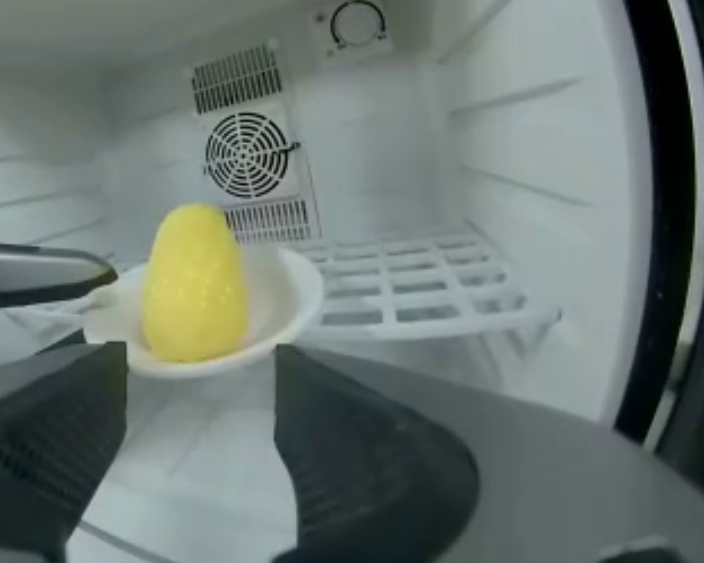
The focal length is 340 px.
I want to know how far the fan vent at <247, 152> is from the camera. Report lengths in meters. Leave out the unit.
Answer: 0.291
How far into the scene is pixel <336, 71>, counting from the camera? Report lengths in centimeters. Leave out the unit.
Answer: 26.6
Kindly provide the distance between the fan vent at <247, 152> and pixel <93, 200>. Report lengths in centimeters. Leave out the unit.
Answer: 18.2
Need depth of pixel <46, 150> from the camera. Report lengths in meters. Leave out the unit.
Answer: 0.213
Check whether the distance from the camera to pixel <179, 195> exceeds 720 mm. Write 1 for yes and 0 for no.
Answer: 0
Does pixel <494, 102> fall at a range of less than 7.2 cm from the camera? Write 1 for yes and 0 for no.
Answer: 0
